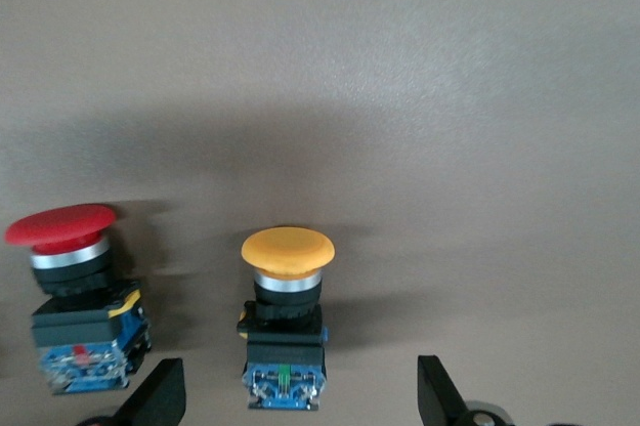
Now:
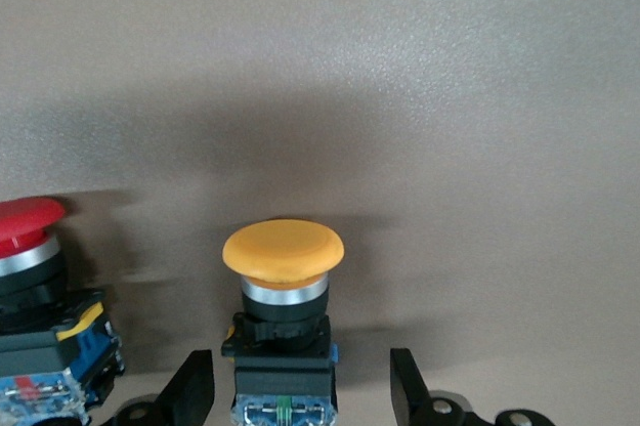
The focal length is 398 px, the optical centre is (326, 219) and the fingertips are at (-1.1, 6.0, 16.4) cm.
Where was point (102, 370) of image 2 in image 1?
[135, 346]
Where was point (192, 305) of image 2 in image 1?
[210, 294]
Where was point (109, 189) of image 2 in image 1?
[148, 199]
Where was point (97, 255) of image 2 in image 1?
[136, 252]
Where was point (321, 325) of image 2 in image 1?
[314, 311]
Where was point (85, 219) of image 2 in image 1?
[128, 223]
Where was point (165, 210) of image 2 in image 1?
[192, 217]
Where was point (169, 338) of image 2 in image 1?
[189, 322]
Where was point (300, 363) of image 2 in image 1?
[298, 338]
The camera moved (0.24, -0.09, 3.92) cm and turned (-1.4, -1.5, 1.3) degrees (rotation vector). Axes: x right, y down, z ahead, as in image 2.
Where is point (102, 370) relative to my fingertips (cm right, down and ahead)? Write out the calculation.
Same point in image 1: (135, 346)
Lens distortion: small
With the camera's turn undone = (135, 346) rotated by (1.4, 1.5, -1.3) degrees = (152, 338)
Parallax in x = 152 - 102 = 50 px
Pixels from centre = 152 - 326 = -174 px
Depth = (focal length * move right - pixels from centre * move ahead) / parallax = (398 * 0.24 - (-174) * 3.92) / 50 = (95.52 - (-682.08)) / 50 = 777.6 / 50 = 15.6 cm
Right of the camera = (x - centre x) * depth / focal length = (102 - 326) * 15.6 / 398 = -8.8 cm
Down from the camera = (y - centre y) * depth / focal length = (370 - 219) * 15.6 / 398 = 5.9 cm
From the fingertips = (right, down, depth) - fingertips = (-8.8, 5.9, 15.6) - (-1.1, 6.0, 16.4) = (-7.7, -0.1, -0.8) cm
Between the fingers? no
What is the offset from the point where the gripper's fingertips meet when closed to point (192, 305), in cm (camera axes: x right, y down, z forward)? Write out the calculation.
Same point in image 1: (210, 294)
Lens distortion: small
With the camera's turn undone = (210, 294) rotated by (1.4, 1.5, -1.3) degrees = (223, 286)
Parallax in x = 223 - 192 = 31 px
Pixels from centre = 223 - 326 = -103 px
Depth = (focal length * move right - pixels from centre * move ahead) / parallax = (398 * 0.24 - (-103) * 3.92) / 31 = (95.52 - (-403.76)) / 31 = 499.28 / 31 = 16.1 cm
Right of the camera = (x - centre x) * depth / focal length = (192 - 326) * 16.1 / 398 = -5.4 cm
Down from the camera = (y - centre y) * depth / focal length = (305 - 219) * 16.1 / 398 = 3.5 cm
From the fingertips = (right, down, depth) - fingertips = (-5.4, 3.5, 16.1) - (-1.1, 6.0, 16.4) = (-4.3, -2.5, -0.3) cm
Between the fingers? no
